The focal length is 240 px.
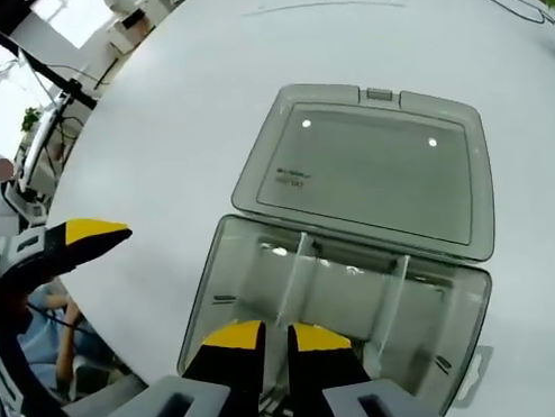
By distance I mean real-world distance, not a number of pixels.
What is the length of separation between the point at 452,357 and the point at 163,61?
0.602 meters

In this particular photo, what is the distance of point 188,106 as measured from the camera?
0.901ft

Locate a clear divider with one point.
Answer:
(292, 268)

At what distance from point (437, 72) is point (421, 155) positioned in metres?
0.128

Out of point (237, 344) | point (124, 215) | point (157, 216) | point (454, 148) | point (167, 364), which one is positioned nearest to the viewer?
point (237, 344)

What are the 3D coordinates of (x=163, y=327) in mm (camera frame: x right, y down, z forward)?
(-107, 110, 184)

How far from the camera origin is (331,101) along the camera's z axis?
0.549 feet

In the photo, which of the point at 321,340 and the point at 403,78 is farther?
the point at 403,78

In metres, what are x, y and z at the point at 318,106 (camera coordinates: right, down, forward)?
(0.032, -0.079, 0.171)

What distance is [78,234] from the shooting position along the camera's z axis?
109mm

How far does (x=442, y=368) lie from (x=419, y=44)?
0.312m

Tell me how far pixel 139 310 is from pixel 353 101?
0.904ft

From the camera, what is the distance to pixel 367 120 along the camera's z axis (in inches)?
6.13

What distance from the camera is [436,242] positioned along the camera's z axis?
0.365ft

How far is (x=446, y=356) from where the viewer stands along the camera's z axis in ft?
0.339

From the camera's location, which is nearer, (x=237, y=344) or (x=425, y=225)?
(x=237, y=344)

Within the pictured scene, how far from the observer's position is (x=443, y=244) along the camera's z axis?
108mm

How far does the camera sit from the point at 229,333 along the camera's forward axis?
0.300 ft
